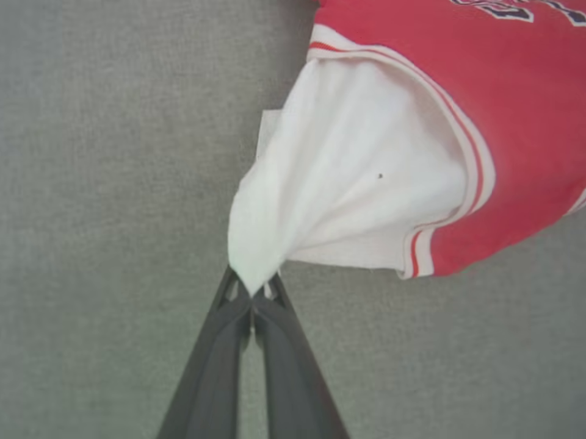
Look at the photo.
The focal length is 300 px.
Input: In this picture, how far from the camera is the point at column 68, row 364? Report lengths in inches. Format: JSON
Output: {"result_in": 6.1}
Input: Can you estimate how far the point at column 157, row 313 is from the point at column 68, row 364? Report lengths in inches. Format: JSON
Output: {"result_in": 2.3}
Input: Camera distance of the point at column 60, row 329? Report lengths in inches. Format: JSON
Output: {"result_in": 6.3}
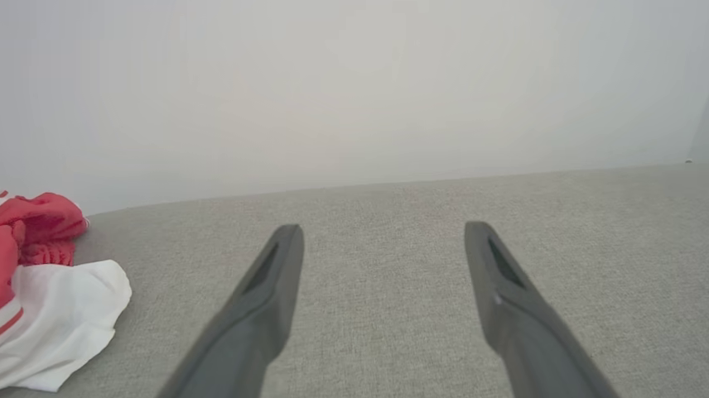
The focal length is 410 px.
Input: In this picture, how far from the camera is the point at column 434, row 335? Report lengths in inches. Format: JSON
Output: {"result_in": 10.5}
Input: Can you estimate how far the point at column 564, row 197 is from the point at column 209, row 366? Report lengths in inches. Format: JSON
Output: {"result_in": 15.3}
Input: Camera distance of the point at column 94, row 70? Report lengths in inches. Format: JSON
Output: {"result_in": 19.9}
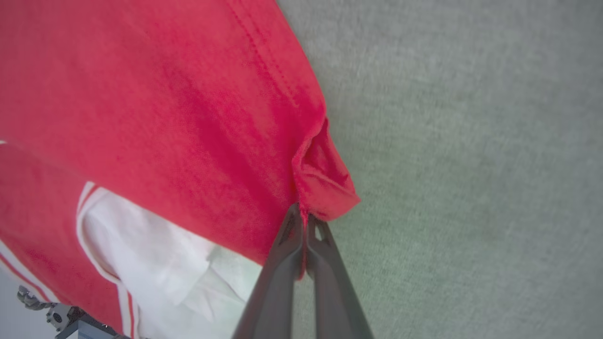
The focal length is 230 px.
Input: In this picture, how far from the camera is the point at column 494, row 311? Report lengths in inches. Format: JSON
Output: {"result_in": 4.7}
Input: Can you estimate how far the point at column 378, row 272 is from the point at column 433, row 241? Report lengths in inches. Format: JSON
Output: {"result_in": 1.3}
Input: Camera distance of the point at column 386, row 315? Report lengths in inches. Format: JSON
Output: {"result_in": 5.1}
